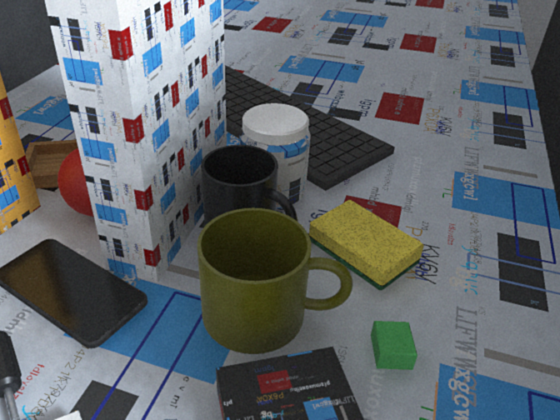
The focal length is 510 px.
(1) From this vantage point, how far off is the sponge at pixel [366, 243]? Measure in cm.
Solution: 49.5
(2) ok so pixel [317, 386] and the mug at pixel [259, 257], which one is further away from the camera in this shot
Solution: mug at pixel [259, 257]
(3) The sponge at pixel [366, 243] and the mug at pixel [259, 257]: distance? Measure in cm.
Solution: 10.5
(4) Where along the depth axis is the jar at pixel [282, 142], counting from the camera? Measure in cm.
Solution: 51.9
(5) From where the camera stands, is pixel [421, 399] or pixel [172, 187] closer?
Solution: pixel [421, 399]
